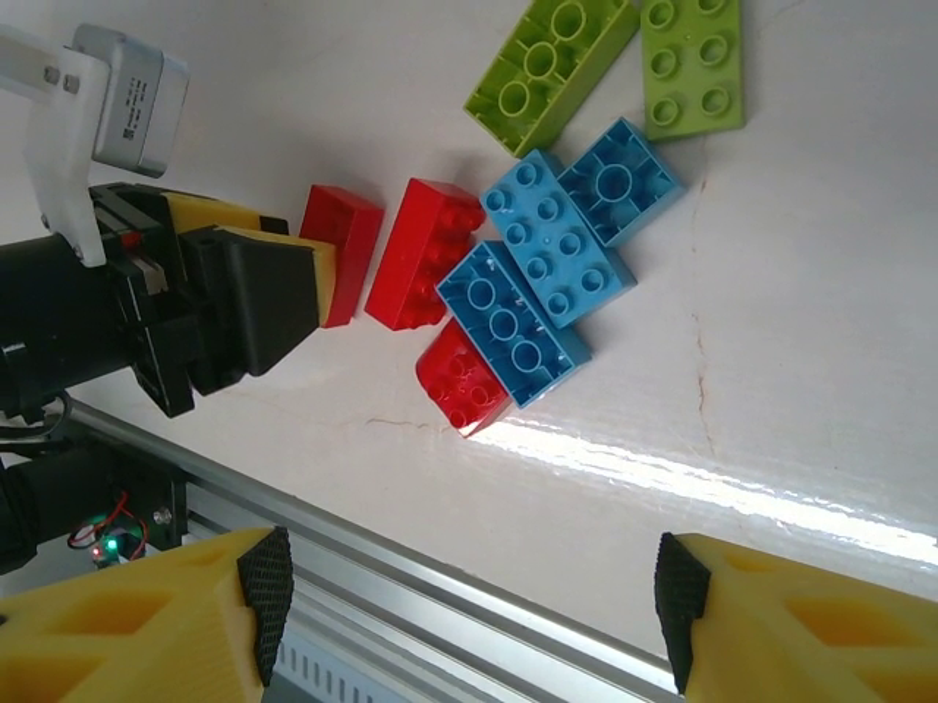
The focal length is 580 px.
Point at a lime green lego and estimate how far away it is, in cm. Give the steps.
Pixel: (562, 47)
Edges: (512, 33), (590, 91)
Apparent size = √((590 − 512)² + (91 − 33)²) = 97 px
Physical size ≈ 3.6 cm
Depth = focal length × physical size ÷ apparent size = 580 × 3.6 ÷ 97 = 21.5 cm
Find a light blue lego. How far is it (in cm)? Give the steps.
Pixel: (575, 277)
Edges: (509, 171), (597, 306)
Apparent size = √((597 − 509)² + (306 − 171)²) = 161 px
Physical size ≈ 6.2 cm
Depth = focal length × physical size ÷ apparent size = 580 × 6.2 ÷ 161 = 22.3 cm
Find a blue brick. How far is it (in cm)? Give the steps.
Pixel: (532, 355)
Edges: (462, 261), (558, 383)
Apparent size = √((558 − 462)² + (383 − 261)²) = 155 px
Physical size ≈ 6.4 cm
Depth = focal length × physical size ÷ apparent size = 580 × 6.4 ÷ 155 = 23.9 cm
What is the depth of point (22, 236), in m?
0.498
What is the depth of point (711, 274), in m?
0.210
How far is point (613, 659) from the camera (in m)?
0.257
